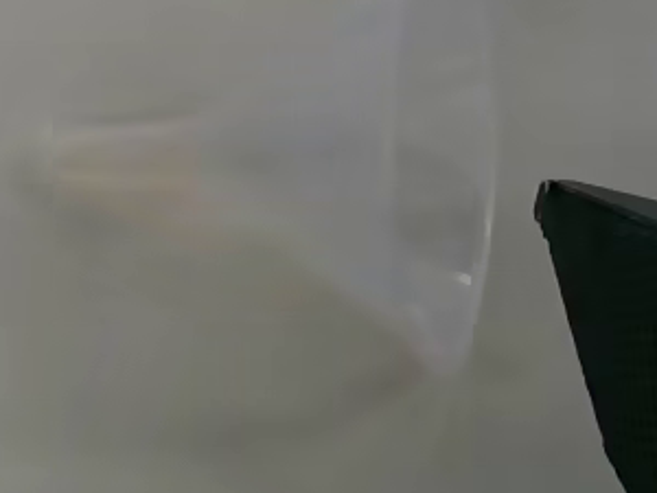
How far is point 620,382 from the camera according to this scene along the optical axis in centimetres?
8.9

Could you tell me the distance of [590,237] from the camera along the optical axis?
98mm

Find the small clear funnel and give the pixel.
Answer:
(369, 172)

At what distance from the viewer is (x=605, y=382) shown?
93 millimetres

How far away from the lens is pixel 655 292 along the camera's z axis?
0.084 m

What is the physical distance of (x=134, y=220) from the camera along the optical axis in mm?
144

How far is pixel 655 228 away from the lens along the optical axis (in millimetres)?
85
